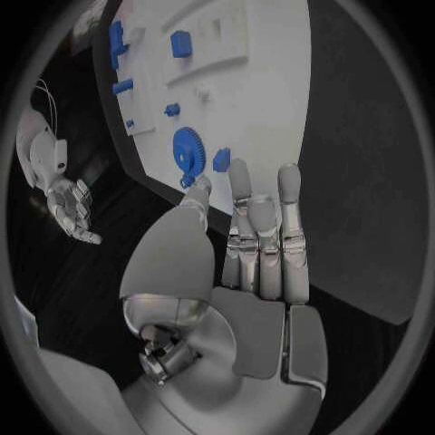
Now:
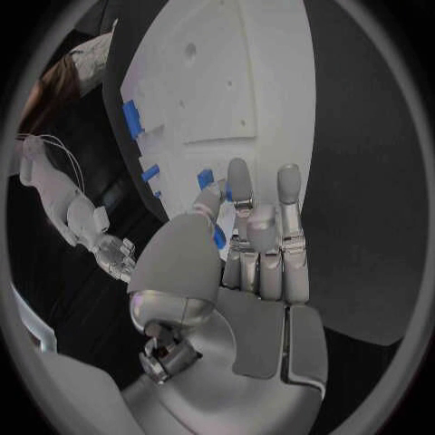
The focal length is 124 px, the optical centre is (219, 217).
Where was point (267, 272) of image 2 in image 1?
moved
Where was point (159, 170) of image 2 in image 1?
[133, 86]
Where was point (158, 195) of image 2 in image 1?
[129, 125]
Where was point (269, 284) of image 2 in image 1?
moved
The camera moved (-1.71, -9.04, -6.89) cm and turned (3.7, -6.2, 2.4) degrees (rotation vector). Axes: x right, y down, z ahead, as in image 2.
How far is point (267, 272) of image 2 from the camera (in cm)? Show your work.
Match in image 1: it moved, so can't triangulate
Depth ~ 7.8 cm
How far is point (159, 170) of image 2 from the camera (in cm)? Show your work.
Match in image 1: (133, 86)
Lens distortion: too large to triangulate
Depth ~ 23.3 cm
